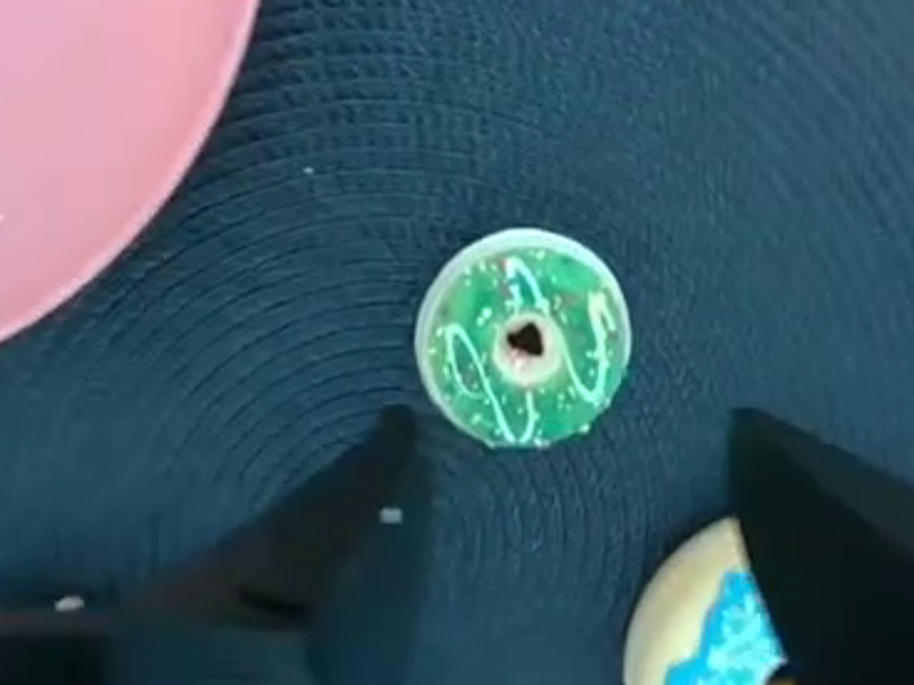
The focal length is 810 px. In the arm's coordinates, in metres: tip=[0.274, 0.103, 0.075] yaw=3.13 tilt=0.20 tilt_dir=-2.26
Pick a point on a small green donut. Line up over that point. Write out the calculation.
Small green donut: at (522, 346)
Going straight down, the gripper lands at: (506, 319)
Error right in the picture ≈ 0.003 m
Error up in the picture ≈ -0.007 m
Picture right, in the arm's axes = (cos(yaw), sin(yaw)) = (cos(3.13), sin(3.13)) = (-1.000, 0.012)
Picture up, in the arm's axes = (-sin(yaw), cos(yaw)) = (-0.012, -1.000)
Move = error right × picture right + error up × picture up = 0.003 × (-1.000, 0.012) + (-0.007) × (-0.012, -1.000) = (-0.003, 0.007) m
Goal = tip + move = (0.274, 0.103) + (-0.003, 0.007) = (0.271, 0.110) m
Length of the move = √((-0.003)² + 0.007²) = 0.008 m
Already lined up (within 0.02 m)? 0.008 < 0.02, so yes
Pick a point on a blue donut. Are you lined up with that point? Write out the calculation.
Blue donut: at (716, 649)
Going straight down, the gripper lands at: (506, 319)
Error right in the picture ≈ 0.049 m
Error up in the picture ≈ -0.078 m
Picture right, in the arm's axes = (cos(yaw), sin(yaw)) = (cos(3.13), sin(3.13)) = (-1.000, 0.012)
Picture up, in the arm's axes = (-sin(yaw), cos(yaw)) = (-0.012, -1.000)
Move = error right × picture right + error up × picture up = 0.049 × (-1.000, 0.012) + (-0.078) × (-0.012, -1.000) = (-0.048, 0.079) m
Goal = tip + move = (0.274, 0.103) + (-0.048, 0.079) = (0.226, 0.182) m
Length of the move = √((-0.048)² + 0.079²) = 0.092 m
Lined up (within 0.02 m)? 0.092 ≥ 0.02, so no
